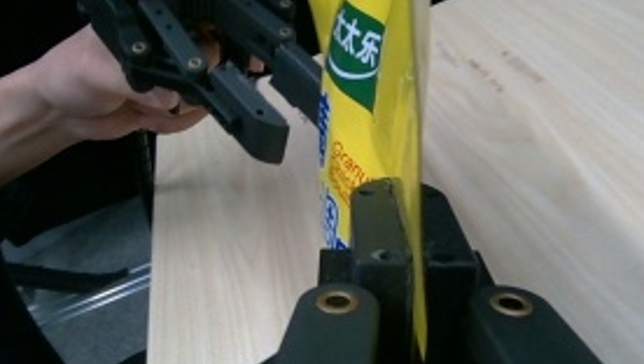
I'm wondering how far the surface at [540, 337] is from the surface at [516, 334]. [centimeters]
0.3
Depth estimate for the surface at [87, 120], please. [centimeters]
27.9
Given the surface at [540, 337] and the surface at [12, 194], return the one farther from the camera.
surface at [12, 194]
